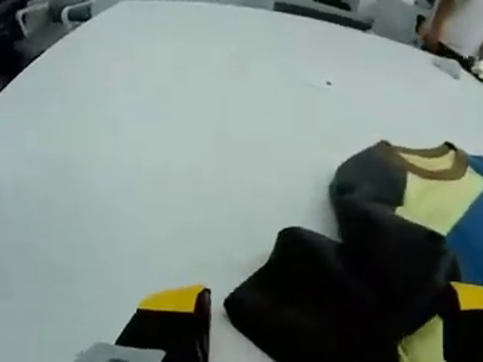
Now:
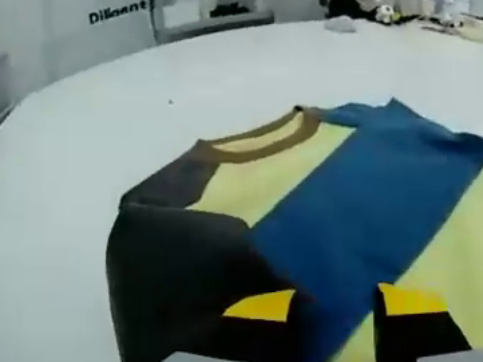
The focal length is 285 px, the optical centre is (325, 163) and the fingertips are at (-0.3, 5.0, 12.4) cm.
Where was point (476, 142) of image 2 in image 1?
out of view
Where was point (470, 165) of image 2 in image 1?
out of view
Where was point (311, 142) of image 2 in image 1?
[463, 181]
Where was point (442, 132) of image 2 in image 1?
out of view
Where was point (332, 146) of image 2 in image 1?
[477, 191]
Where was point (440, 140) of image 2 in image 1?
out of view
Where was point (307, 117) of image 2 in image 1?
[458, 157]
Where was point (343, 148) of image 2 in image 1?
out of view
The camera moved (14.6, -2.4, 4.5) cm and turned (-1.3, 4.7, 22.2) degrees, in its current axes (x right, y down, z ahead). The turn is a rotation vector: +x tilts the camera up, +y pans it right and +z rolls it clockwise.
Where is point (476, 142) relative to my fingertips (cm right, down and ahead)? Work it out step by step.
Same point in image 1: out of view, so can't triangulate
Depth ~ 26.8 cm
Right of the camera ~ 15.9 cm
Down from the camera ~ -2.2 cm
From the fingertips = (right, down, depth) - fingertips = (15.9, -2.2, 26.8) - (-0.3, 5.0, 12.4) = (16.2, -7.2, 14.4) cm
Would the fingertips close on that exact spot? no
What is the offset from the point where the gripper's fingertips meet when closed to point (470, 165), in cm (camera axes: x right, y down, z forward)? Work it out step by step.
Same point in image 1: out of view, so can't triangulate
Depth ~ 25.4 cm
Right of the camera ~ 14.2 cm
Down from the camera ~ 0.2 cm
From the fingertips = (right, down, depth) - fingertips = (14.2, 0.2, 25.4) - (-0.3, 5.0, 12.4) = (14.5, -4.8, 13.0) cm
Would the fingertips close on that exact spot? no
